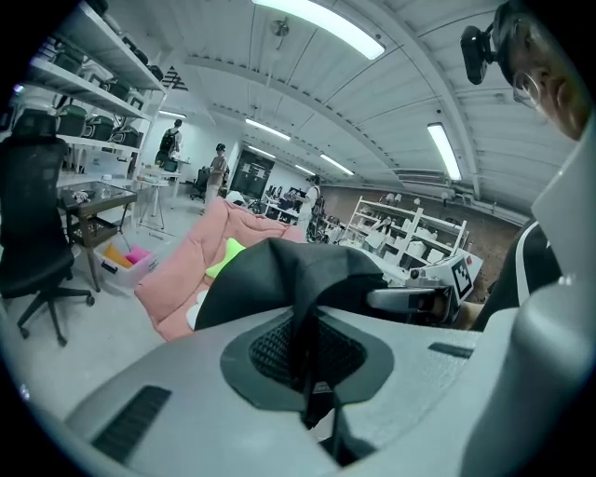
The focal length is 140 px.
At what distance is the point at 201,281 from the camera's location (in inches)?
26.49

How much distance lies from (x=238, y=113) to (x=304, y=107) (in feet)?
7.438

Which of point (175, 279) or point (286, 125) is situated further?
point (286, 125)

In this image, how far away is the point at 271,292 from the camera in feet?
0.358

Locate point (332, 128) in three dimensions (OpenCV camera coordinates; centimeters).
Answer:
(76.4, -253.9, 274.2)

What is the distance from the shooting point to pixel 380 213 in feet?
12.191

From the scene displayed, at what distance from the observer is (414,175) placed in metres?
2.620

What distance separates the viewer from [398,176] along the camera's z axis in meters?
3.070

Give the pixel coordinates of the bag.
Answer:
(270,280)

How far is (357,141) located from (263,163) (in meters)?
3.776

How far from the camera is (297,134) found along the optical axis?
372.0 centimetres

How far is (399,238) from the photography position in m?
2.937

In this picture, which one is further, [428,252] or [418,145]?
[428,252]

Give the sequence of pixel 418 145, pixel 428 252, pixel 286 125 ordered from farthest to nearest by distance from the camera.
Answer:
pixel 286 125, pixel 428 252, pixel 418 145

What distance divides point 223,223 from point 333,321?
90.0cm

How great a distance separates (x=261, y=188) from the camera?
535.5 centimetres

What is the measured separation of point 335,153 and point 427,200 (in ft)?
9.913

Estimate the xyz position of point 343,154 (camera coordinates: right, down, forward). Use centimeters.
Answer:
(134.3, -258.7, 390.5)
